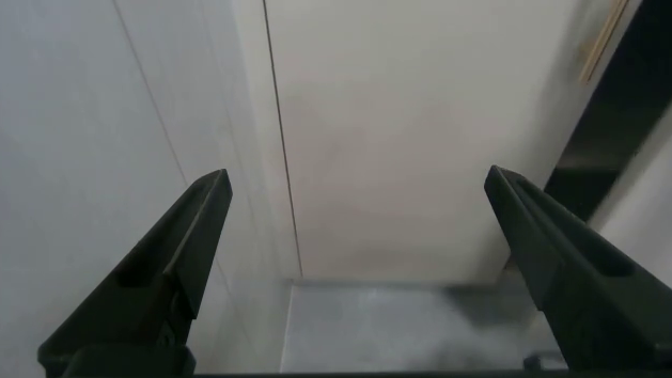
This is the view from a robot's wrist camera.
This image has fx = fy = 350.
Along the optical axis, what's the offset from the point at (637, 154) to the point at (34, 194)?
-351 mm
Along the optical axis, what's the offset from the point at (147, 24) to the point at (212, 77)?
95 mm
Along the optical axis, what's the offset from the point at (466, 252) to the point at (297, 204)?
-95 mm
